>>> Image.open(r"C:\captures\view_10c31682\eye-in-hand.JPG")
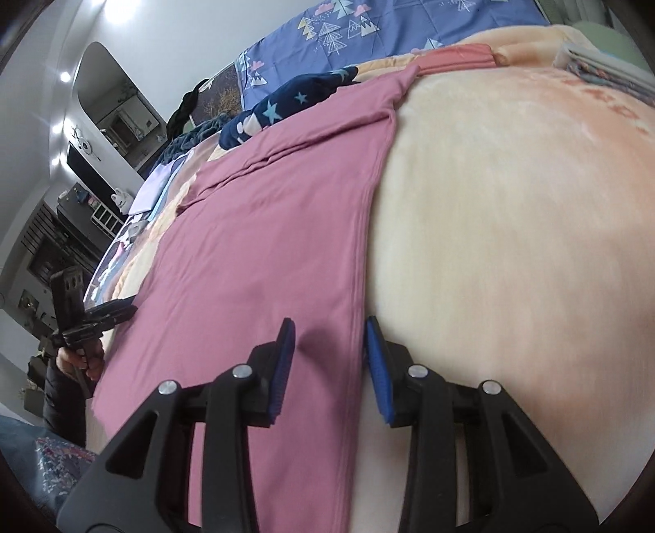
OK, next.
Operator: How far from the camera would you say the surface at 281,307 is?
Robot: Approximately 0.143 m.
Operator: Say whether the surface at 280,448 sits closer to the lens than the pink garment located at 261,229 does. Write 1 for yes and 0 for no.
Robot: 1
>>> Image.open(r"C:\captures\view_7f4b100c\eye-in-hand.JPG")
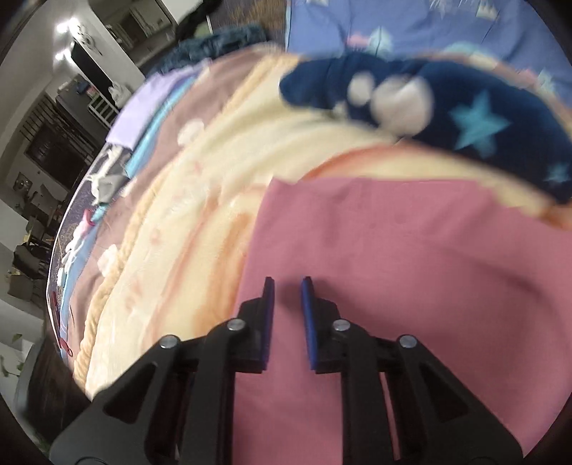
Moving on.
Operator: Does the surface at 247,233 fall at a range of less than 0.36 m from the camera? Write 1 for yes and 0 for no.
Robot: 1
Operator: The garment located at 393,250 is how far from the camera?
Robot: Approximately 0.125 m.
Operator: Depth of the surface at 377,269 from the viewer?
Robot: Approximately 0.124 m.
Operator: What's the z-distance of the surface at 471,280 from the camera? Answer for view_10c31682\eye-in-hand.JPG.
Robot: Approximately 0.095 m.
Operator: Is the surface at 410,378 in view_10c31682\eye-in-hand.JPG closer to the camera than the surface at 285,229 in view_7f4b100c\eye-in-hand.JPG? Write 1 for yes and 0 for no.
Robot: 1
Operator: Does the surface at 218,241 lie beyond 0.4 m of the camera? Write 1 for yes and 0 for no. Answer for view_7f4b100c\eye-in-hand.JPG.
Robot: 0
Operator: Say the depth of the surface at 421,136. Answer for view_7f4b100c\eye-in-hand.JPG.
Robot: Approximately 0.168 m.
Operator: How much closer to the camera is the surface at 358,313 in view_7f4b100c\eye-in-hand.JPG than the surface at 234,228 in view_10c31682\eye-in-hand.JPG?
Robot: 0.122 m.
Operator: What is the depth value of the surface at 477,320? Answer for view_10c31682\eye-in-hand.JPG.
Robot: Approximately 0.085 m.
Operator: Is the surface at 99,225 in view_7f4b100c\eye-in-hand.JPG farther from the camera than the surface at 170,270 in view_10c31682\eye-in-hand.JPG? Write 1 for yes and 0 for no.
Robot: 1
